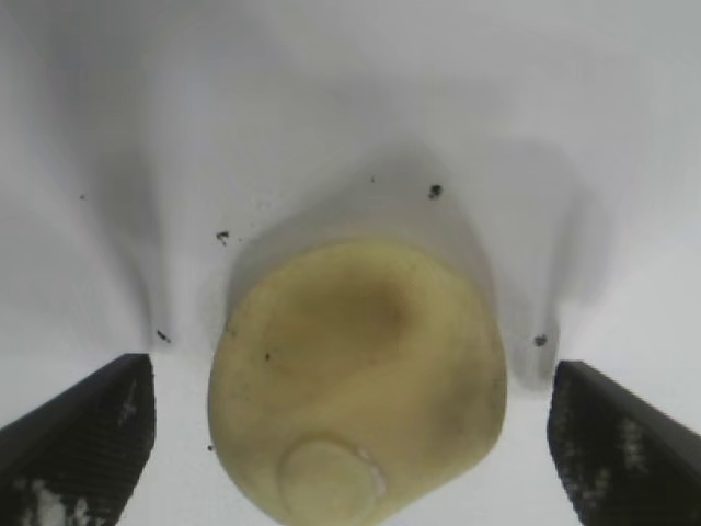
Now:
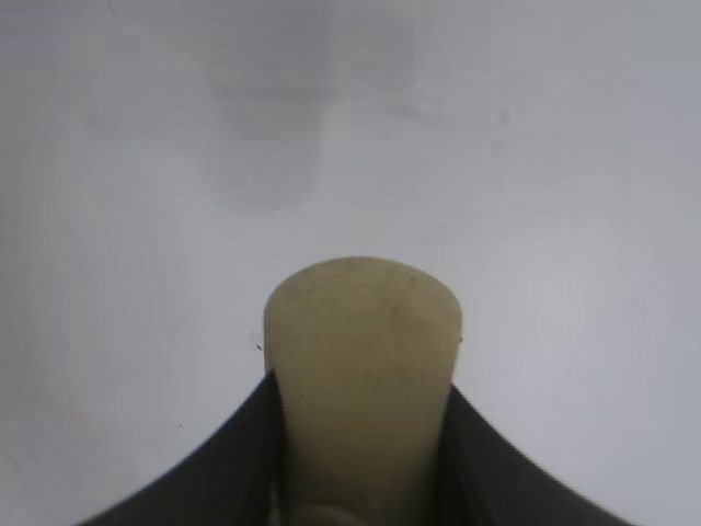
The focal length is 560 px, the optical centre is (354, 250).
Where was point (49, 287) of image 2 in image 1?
out of view
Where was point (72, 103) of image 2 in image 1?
out of view
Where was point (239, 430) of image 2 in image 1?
on the gripper
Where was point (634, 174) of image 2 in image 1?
out of view
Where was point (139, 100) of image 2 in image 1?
out of view
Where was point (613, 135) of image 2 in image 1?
out of view
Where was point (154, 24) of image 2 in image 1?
out of view
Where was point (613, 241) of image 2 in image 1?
out of view
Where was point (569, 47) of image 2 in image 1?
out of view
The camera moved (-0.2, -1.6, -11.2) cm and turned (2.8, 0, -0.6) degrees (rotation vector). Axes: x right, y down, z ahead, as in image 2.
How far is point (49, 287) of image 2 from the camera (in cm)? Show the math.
Match in image 1: out of view, so can't triangulate
Estimated depth ≈ 23.9 cm
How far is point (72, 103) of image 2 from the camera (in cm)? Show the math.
Match in image 1: out of view, so can't triangulate
Estimated depth ≈ 21.7 cm
